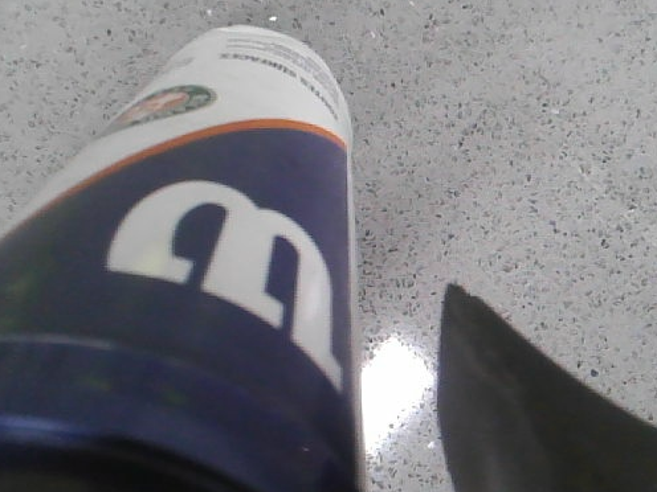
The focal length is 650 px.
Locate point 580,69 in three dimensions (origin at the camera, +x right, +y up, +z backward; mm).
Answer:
(116, 81, -292)

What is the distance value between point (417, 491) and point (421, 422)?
2.6 cm

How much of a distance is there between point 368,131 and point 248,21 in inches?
2.79

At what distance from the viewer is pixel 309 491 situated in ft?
0.255

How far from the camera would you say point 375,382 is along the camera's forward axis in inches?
10.76

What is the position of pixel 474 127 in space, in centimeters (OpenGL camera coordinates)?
(6.5, 5.3, -28.5)

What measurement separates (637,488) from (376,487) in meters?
0.215

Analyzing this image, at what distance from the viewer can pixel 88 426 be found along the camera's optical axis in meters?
0.070

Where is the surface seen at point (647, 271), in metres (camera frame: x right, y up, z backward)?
(0.142, -0.011, -0.289)

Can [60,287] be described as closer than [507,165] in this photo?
Yes

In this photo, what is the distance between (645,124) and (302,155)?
0.744 feet

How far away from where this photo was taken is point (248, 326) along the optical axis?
87 mm

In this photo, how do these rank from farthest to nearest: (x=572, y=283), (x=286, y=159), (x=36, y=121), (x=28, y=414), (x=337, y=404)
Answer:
1. (x=572, y=283)
2. (x=36, y=121)
3. (x=286, y=159)
4. (x=337, y=404)
5. (x=28, y=414)

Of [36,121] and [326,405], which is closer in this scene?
[326,405]

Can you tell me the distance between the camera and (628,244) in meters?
0.289

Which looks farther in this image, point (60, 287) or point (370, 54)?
point (370, 54)

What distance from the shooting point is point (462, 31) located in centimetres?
28.7

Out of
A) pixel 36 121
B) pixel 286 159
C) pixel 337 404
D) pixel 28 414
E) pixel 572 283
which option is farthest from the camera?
pixel 572 283

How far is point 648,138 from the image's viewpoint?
294 millimetres

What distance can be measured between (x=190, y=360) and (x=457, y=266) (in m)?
0.214

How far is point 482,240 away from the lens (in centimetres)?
28.2

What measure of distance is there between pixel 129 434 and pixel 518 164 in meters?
0.246

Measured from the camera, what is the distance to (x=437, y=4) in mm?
287
